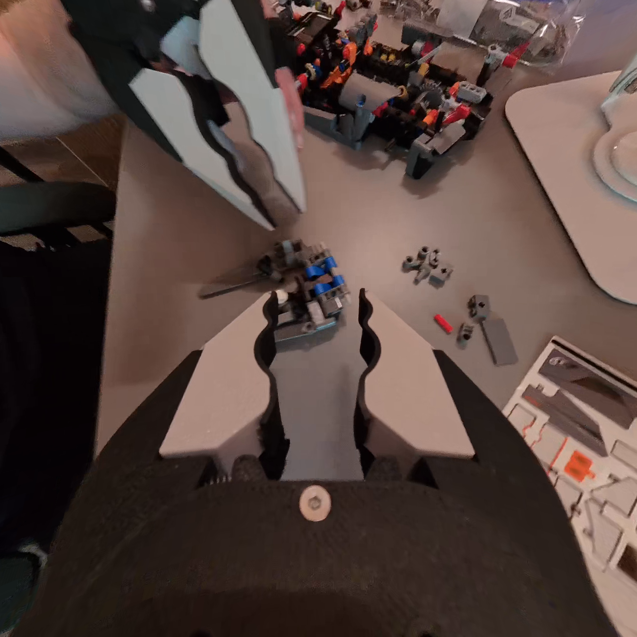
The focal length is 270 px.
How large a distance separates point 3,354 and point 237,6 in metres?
0.350

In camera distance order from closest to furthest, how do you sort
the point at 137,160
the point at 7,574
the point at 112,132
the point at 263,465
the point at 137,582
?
1. the point at 137,582
2. the point at 263,465
3. the point at 137,160
4. the point at 7,574
5. the point at 112,132

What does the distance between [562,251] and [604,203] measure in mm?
57

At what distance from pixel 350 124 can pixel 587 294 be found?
0.775ft

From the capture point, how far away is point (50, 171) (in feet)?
4.433

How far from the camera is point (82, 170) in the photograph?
1.341m

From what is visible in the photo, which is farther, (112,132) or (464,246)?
(112,132)

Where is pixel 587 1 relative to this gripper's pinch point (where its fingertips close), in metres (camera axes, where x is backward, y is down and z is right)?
(-0.110, -0.297, 0.264)

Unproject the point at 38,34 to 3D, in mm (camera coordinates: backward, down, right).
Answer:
(-217, -231, -227)

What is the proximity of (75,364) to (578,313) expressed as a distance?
0.492m

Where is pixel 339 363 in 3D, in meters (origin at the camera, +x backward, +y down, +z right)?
(-0.200, 0.033, 0.015)

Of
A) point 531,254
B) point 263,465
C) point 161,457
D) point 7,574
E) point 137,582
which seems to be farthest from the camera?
point 7,574

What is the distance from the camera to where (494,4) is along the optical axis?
0.268 metres

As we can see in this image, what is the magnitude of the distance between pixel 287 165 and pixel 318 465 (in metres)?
0.194

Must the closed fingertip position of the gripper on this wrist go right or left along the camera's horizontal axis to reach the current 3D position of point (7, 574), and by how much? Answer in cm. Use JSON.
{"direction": "left", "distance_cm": 34.5}

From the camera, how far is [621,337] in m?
0.189

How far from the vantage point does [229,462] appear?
65mm

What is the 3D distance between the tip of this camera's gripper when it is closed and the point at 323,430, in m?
0.099

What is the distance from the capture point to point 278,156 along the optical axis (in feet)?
0.518

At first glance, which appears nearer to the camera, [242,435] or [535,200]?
[242,435]

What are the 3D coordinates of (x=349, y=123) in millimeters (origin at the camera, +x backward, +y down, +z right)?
(-241, -175, 28)

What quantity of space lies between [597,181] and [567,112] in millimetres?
81

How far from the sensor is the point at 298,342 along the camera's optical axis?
0.207 metres

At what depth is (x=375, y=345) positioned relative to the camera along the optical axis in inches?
3.86

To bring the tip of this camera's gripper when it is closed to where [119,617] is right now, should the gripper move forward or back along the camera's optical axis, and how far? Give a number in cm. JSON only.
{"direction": "back", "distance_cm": 11.5}

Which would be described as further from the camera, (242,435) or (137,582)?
(242,435)

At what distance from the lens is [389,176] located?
0.247 m
